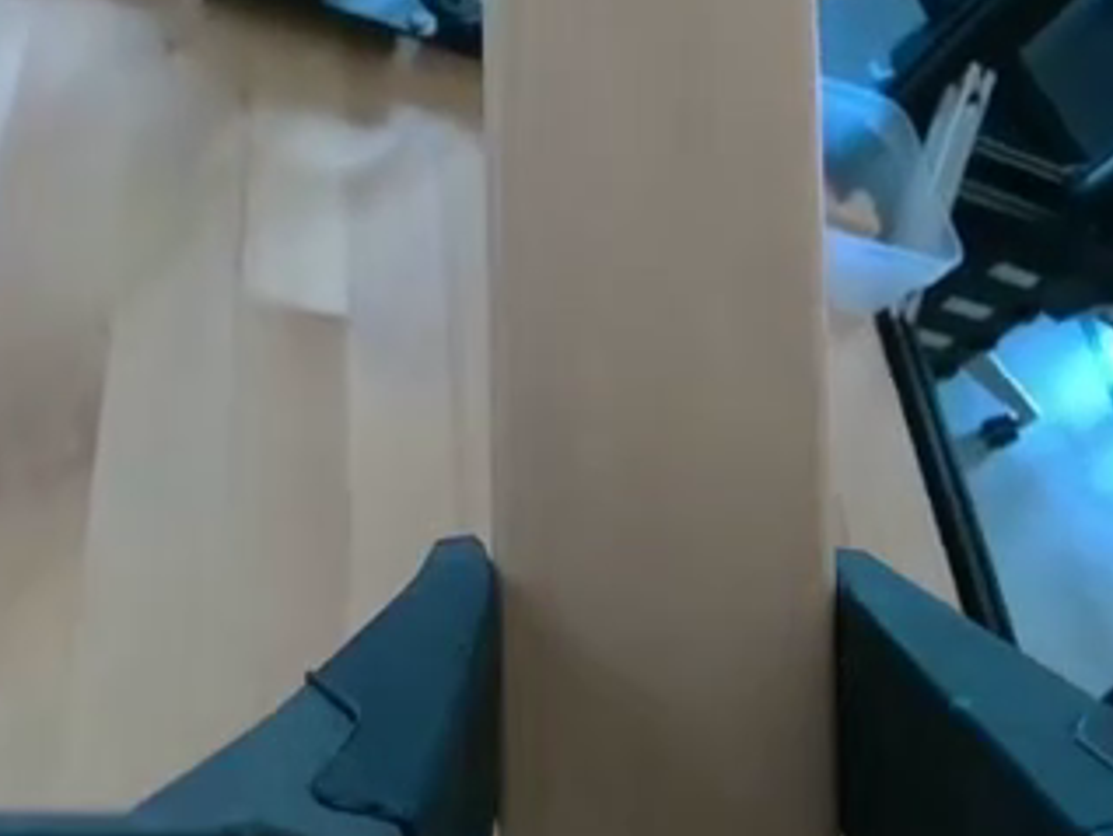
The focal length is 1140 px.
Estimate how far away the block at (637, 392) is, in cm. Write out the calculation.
Actual size: about 3.0 cm
Endpoints: (492, 395), (824, 389)
Size in the image = sqrt((824 - 492)^2 + (395 - 389)^2) = 332 px
Depth = focal length * actual size / size in the image = 1140 * 3.0 / 332 = 10.3 cm
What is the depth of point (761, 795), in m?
0.099
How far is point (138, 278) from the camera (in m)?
0.457
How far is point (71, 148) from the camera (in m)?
0.474
